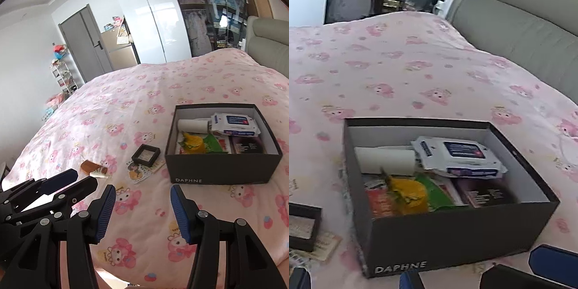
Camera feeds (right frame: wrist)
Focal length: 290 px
The z-distance from the camera to the dark cardboard box located at (454, 235) is 364 millimetres.
In this photo, of point (520, 78) and point (433, 138), the one closer to the camera is point (433, 138).
From the viewpoint of this photo, point (511, 9) is 1189 millimetres away.
The distance between the lens and point (531, 57) is 1020 millimetres.
Point (351, 150) sits 403 millimetres from the camera.
The distance from the camera to point (343, 211) is 418 millimetres.
Seen from the camera, point (331, 90) lies at a depth of 750 millimetres.
